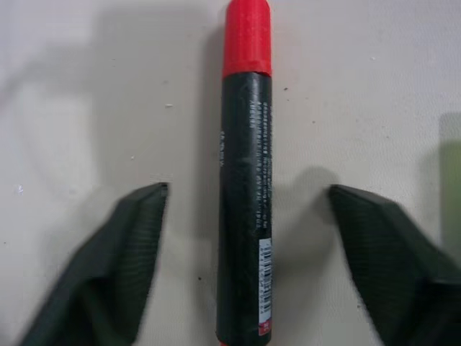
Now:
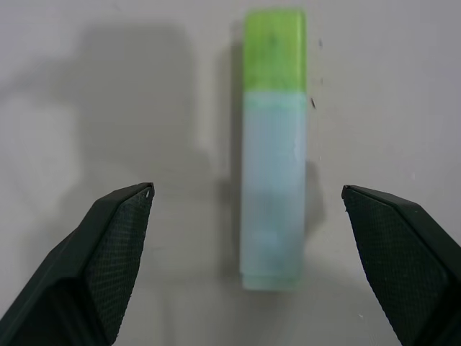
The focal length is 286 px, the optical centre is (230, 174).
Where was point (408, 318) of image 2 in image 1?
on the gripper
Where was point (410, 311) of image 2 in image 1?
on the gripper
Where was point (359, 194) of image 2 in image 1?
on the gripper
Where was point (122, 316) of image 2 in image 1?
on the gripper
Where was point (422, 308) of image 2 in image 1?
on the gripper
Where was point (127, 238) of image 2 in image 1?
on the gripper
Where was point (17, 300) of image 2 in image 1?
on the gripper
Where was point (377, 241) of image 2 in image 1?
on the gripper
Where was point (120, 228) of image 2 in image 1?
on the gripper
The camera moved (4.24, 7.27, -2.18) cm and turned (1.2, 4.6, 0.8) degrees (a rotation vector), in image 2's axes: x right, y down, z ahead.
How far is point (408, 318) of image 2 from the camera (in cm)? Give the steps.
Same point in image 1: it moves with the camera, so can't triangulate
Estimated depth ≈ 6.8 cm
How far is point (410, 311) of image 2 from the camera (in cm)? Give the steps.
Same point in image 1: it moves with the camera, so can't triangulate
Estimated depth ≈ 6.7 cm
